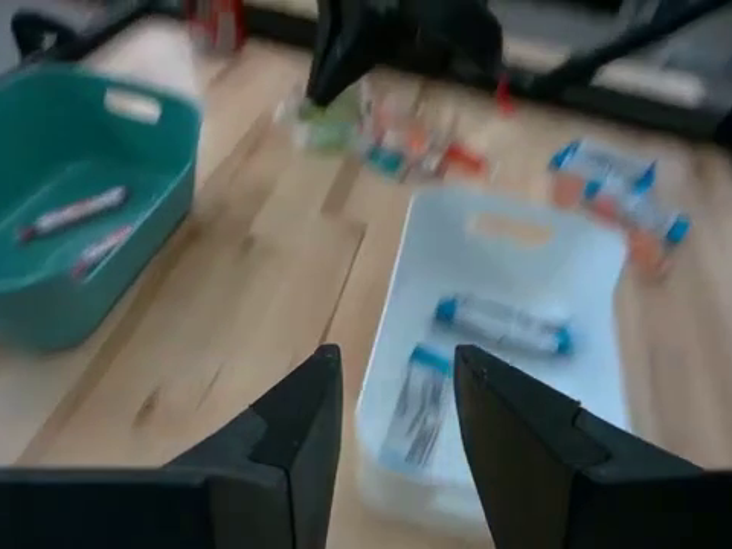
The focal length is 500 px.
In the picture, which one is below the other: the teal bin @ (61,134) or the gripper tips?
In the picture, the gripper tips are below the teal bin @ (61,134).
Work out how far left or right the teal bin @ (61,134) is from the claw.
To be in line with the teal bin, the fingertips should slide 24.6 cm left.
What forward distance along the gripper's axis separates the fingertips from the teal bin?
The remaining forward travel before the fingers are even with the teal bin is 31.0 cm.
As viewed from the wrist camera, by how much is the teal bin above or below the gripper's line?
From the hand camera's perspective, the teal bin is offset from the gripper centerline by 3.0 cm up.
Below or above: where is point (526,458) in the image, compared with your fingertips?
Point (526,458) appears below the fingertips in the image.
